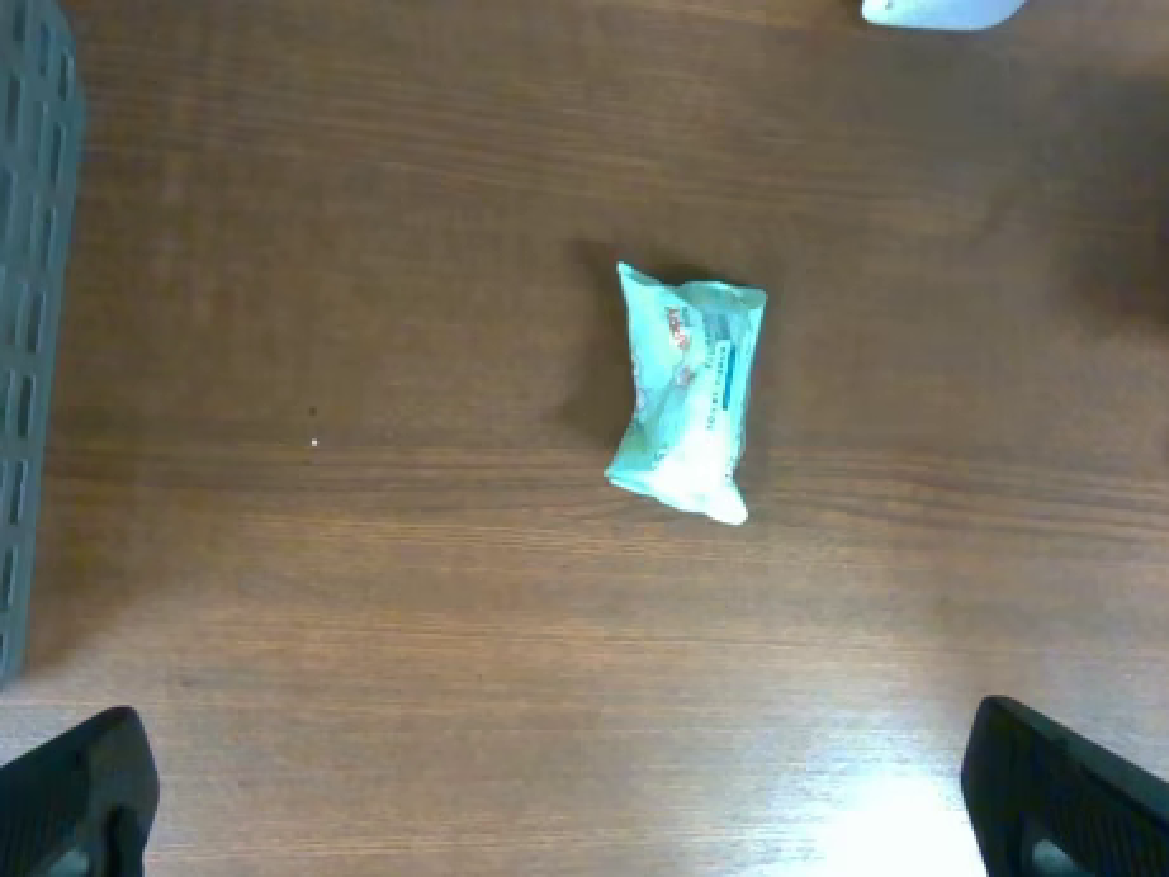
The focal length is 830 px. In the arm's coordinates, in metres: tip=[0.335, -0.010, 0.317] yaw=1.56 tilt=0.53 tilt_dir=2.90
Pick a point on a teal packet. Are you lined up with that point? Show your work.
Teal packet: at (696, 320)
Where the gripper would land: (478, 560)
Gap right in the image ≈ 0.102 m
Gap up in the image ≈ 0.119 m
Image right, in the arm's axes = (cos(yaw), sin(yaw)) = (cos(1.56), sin(1.56)) = (0.011, 1.000)
Image up, in the arm's axes = (-sin(yaw), cos(yaw)) = (-1.000, 0.011)
Move = gap right · image right + gap up · image up = 0.102 · (0.011, 1.000) + 0.119 · (-1.000, 0.011) = (-0.118, 0.103) m
Goal = tip + move = (0.335, -0.010) + (-0.118, 0.103) = (0.217, 0.093) m
Distance to move = √((-0.118)² + 0.103²) = 0.157 m
Lined up (within 0.02 m)? 0.157 ≥ 0.02, so no
